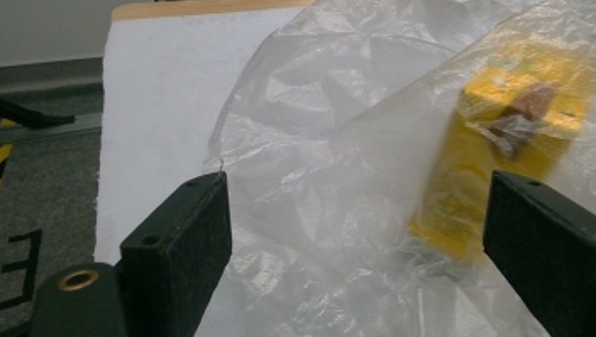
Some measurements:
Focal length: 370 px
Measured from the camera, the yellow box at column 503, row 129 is 12.5 cm away.
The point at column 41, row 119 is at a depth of 117.3 cm.
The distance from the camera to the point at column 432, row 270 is 17.6 cm.
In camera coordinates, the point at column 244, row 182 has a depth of 19.0 cm.
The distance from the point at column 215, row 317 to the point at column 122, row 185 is 11.0 cm.
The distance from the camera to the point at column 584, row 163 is 11.7 cm.
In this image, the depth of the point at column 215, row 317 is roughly 17.5 cm.
